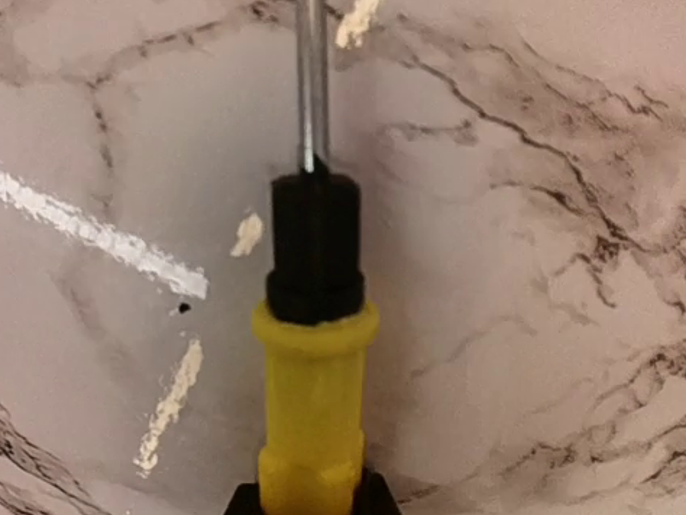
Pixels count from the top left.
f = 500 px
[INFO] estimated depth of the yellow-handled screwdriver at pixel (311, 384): 6.9 cm.
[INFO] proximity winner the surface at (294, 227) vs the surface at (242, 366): The surface at (294, 227).
